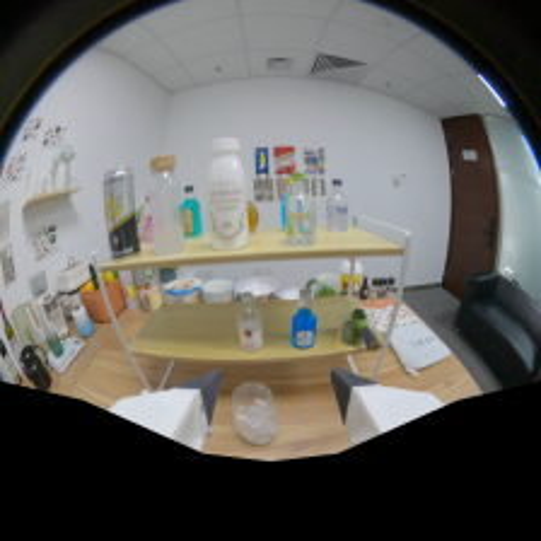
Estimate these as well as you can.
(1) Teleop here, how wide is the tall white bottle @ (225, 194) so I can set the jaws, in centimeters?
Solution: 4.6 centimeters
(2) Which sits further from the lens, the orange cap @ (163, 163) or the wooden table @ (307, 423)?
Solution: The wooden table
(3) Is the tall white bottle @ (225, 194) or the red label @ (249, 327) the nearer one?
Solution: The tall white bottle
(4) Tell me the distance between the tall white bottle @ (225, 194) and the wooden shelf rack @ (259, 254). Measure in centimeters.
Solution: 8.6 centimeters
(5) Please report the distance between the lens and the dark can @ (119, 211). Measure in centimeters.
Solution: 24.2 centimeters
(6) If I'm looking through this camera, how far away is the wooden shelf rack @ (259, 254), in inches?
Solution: 10.0 inches
